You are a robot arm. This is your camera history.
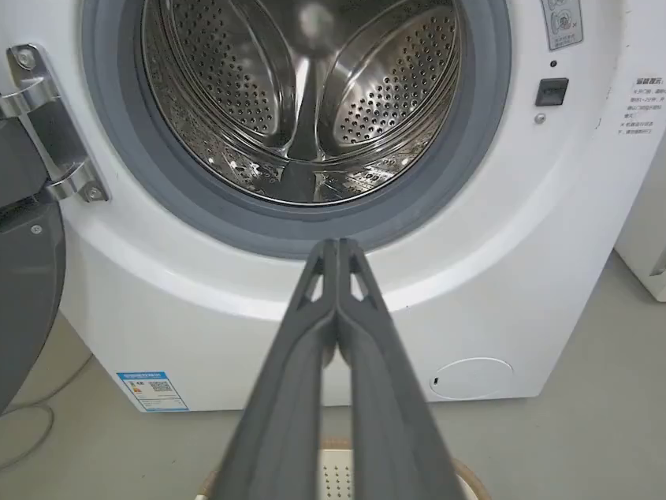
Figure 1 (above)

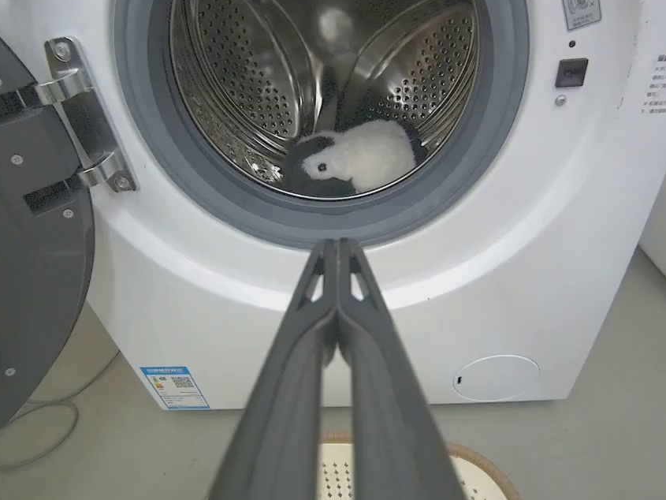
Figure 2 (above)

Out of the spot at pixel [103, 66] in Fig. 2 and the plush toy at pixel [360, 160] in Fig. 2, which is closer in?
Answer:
the spot at pixel [103, 66] in Fig. 2
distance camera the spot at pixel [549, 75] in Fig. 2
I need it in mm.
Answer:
298 mm
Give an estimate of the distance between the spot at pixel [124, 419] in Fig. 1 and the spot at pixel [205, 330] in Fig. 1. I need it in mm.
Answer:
309 mm
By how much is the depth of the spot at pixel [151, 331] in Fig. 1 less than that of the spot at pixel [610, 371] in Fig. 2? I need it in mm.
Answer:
126 mm
